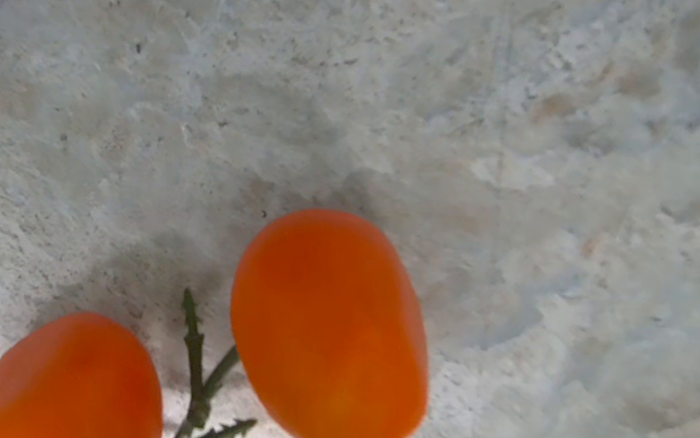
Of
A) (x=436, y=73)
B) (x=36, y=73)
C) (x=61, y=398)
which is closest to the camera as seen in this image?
(x=61, y=398)

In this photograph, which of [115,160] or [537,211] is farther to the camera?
[537,211]

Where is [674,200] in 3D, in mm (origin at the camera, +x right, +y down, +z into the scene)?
(66, -4, 148)

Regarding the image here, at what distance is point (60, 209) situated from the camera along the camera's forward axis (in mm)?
117

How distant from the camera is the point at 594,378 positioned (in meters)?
0.149

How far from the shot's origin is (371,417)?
9.8 cm

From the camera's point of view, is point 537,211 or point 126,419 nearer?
point 126,419

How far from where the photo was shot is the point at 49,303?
0.119 meters

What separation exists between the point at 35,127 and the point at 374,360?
87 mm

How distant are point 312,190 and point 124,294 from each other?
5.0 centimetres

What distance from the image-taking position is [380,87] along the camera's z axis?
0.131 metres

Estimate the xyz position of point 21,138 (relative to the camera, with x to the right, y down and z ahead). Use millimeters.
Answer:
(-75, -18, 113)

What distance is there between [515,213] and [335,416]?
66 mm

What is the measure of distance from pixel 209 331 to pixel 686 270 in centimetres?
10.6

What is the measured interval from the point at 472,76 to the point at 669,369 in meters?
0.076

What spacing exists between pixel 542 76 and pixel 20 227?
121mm

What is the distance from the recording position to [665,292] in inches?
5.91

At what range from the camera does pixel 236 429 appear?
0.425 ft

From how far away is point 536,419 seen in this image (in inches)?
5.81

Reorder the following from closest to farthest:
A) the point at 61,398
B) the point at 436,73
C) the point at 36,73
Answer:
the point at 61,398, the point at 36,73, the point at 436,73

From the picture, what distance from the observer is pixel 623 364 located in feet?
0.493

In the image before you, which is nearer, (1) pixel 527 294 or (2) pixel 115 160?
(2) pixel 115 160

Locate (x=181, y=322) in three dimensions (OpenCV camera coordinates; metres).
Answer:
(-0.040, 0.023, 0.126)
